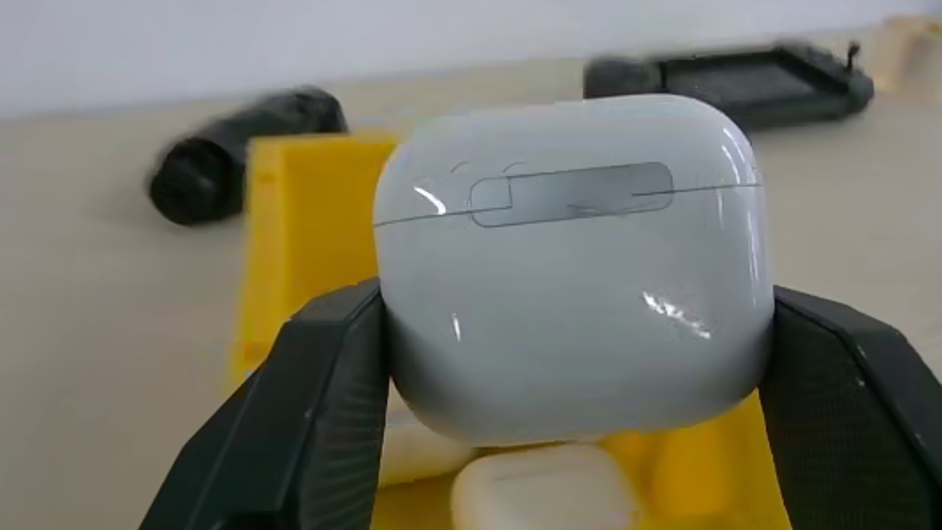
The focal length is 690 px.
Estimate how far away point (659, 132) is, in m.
0.092
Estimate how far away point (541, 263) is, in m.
0.090
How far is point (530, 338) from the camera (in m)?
0.089
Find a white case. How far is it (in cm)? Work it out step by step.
Location: (571, 268)
Endpoints: (380, 289), (765, 250)
Span in the image = √((765 − 380)² + (289 − 250)²) = 387 px
Actual span ≈ 5.1 cm
Distance = focal length × actual span ÷ span in the image = 690 × 5.1 ÷ 387 = 9.1 cm
